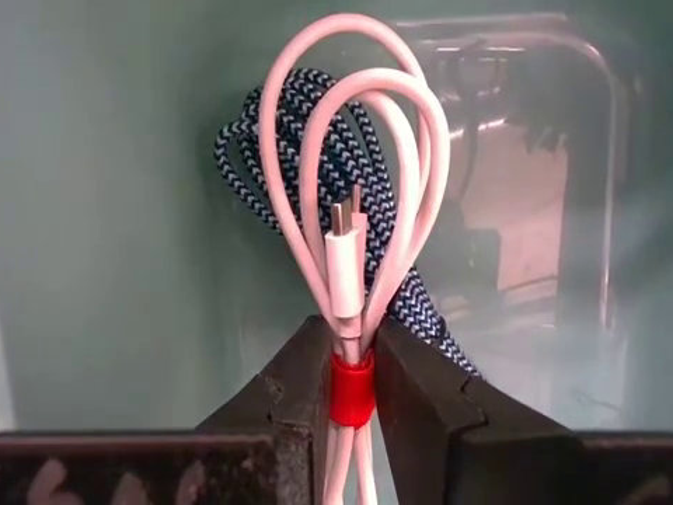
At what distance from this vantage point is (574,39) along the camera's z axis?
0.135 meters

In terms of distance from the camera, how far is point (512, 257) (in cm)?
15.1

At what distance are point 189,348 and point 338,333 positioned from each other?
6.6 centimetres

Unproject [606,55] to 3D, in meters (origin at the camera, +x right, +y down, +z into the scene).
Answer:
(0.078, -0.057, 0.135)

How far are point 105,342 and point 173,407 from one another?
31 millimetres

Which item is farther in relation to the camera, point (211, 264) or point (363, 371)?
point (211, 264)

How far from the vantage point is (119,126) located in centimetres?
13.3

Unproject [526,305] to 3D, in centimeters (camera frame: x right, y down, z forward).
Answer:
(6.3, 1.8, 15.6)

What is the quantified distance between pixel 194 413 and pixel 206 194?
0.239ft

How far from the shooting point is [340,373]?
0.100 m

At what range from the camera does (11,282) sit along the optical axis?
0.456ft

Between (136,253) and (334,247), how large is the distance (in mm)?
74

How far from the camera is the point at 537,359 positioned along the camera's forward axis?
0.521ft

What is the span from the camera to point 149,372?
0.478 feet

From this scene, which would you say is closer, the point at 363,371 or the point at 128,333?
the point at 363,371

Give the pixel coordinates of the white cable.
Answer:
[342,211]

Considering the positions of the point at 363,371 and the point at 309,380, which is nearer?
the point at 309,380

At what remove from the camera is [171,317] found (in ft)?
0.470
